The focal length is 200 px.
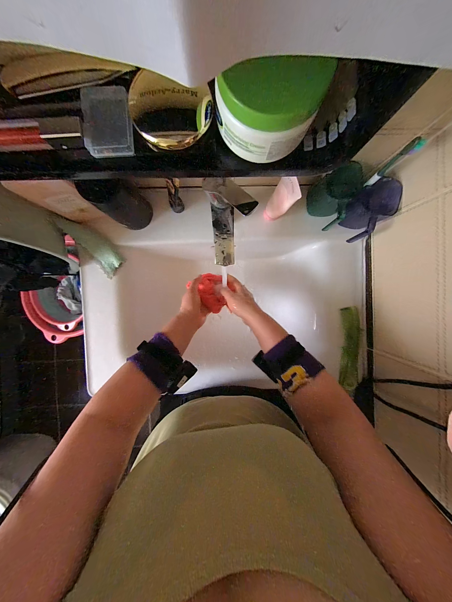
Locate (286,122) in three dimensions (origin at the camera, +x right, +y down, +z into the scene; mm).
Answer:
(50, -147, 165)

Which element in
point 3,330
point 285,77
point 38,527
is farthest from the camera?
point 3,330

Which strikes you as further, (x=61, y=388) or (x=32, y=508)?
(x=61, y=388)

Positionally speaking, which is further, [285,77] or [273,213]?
[273,213]

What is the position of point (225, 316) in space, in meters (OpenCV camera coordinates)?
(-0.002, 0.050, 0.650)

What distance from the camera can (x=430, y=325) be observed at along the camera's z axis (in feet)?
1.151

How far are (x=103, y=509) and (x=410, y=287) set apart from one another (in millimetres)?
566

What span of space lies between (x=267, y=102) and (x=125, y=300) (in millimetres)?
493

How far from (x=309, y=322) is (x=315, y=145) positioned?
0.450 m

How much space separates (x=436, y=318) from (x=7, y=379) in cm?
204.1

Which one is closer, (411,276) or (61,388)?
(411,276)

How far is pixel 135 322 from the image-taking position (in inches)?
21.58

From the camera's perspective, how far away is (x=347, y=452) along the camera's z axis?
10.88 inches

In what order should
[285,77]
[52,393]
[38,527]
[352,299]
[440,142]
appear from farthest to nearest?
[52,393] → [352,299] → [440,142] → [38,527] → [285,77]

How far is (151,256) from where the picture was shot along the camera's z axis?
0.549 m

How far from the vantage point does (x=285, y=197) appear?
1.253 ft

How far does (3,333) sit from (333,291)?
180.0 cm

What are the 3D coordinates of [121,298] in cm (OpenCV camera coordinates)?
(-26.7, -0.6, 51.2)

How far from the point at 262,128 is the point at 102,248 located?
438 mm

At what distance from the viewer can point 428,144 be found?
346 millimetres

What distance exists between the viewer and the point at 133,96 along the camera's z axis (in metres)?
0.184

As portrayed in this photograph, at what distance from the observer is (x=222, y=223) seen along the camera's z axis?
37.2 cm

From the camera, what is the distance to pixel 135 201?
422 millimetres
